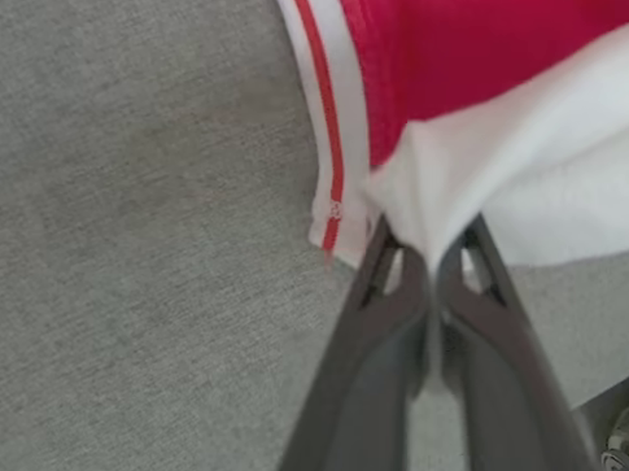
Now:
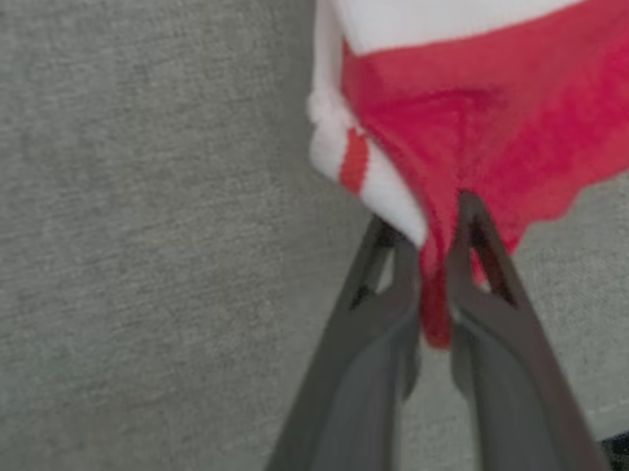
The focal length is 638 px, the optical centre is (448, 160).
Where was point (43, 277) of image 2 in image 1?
out of view
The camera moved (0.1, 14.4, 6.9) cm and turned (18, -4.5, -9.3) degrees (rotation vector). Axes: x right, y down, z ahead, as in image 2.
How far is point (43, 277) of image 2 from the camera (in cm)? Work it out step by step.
Match in image 1: out of view, so can't triangulate
Depth by eye ≈ 11.7 cm
